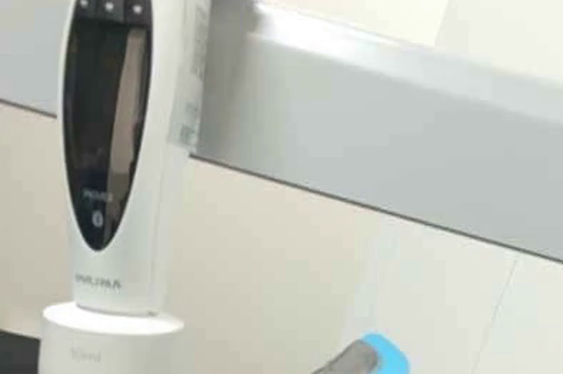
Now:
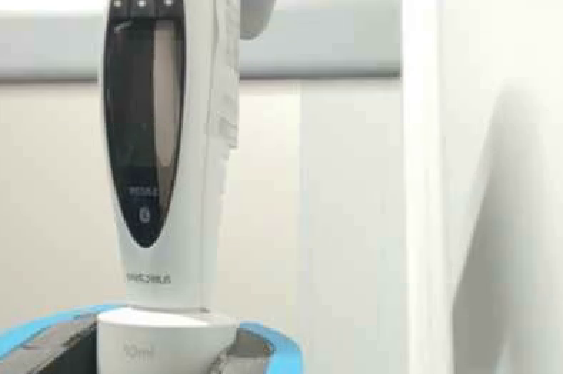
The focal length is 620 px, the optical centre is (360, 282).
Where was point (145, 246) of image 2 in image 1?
moved
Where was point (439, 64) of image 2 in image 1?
out of view
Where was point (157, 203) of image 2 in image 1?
moved
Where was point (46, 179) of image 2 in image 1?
hidden
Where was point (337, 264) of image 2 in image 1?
[410, 336]
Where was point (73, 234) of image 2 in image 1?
hidden
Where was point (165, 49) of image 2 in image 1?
moved
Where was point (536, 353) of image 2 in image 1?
out of view
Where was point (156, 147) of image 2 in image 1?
moved
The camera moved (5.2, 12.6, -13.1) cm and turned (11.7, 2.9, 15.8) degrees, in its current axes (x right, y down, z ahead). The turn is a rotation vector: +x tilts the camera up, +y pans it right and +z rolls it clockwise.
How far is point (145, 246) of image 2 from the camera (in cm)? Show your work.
Match in image 1: it moved, so can't triangulate
Depth ≈ 12.1 cm
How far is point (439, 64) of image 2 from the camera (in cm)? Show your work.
Match in image 1: out of view, so can't triangulate
Depth ≈ 31.5 cm
